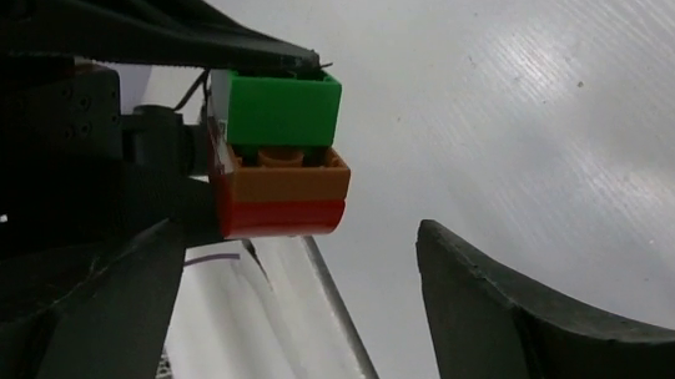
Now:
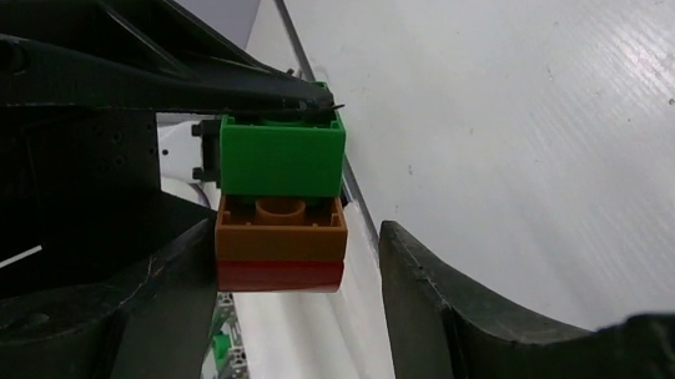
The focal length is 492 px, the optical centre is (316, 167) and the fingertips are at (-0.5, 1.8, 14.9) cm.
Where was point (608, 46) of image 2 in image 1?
[523, 35]
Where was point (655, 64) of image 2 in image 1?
[565, 51]
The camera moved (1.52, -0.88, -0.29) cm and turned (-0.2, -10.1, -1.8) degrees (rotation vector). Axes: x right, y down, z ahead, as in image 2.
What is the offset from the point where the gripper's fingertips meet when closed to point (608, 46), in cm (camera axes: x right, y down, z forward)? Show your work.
In image 1: (523, 35)
Lens distortion: small
Corrected for the turn = (523, 35) rotated by (0.2, 10.1, 1.8) degrees = (639, 29)
Disparity in x = 639 - 608 = 31 px
Pixels from centre = 639 - 316 = 323 px
Depth = (focal length * move right - pixels from centre * move ahead) / disparity = (492 * 1.52 - 323 * (-0.29)) / 31 = (747.84 - (-93.67)) / 31 = 841.51 / 31 = 27.1 cm
Right of the camera ≈ 16.2 cm
Down from the camera ≈ -6.7 cm
Offset = (right, down, depth) - fingertips = (16.2, -6.7, 27.1) - (-0.5, 1.8, 14.9) = (16.7, -8.5, 12.2) cm
Would closing now pinch that exact spot? no
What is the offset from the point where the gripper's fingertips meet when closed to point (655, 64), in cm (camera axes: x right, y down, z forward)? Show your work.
In image 1: (565, 51)
Lens distortion: small
Corrected for the turn = (565, 51) rotated by (0.2, 10.1, 1.8) degrees = (690, 46)
Disparity in x = 690 - 655 = 35 px
Pixels from centre = 690 - 316 = 374 px
Depth = (focal length * move right - pixels from centre * move ahead) / disparity = (492 * 1.52 - 374 * (-0.29)) / 35 = (747.84 - (-108.46)) / 35 = 856.3 / 35 = 24.5 cm
Right of the camera ≈ 17.1 cm
Down from the camera ≈ -5.2 cm
Offset = (right, down, depth) - fingertips = (17.1, -5.2, 24.5) - (-0.5, 1.8, 14.9) = (17.6, -7.0, 9.6) cm
Would closing now pinch that exact spot? no
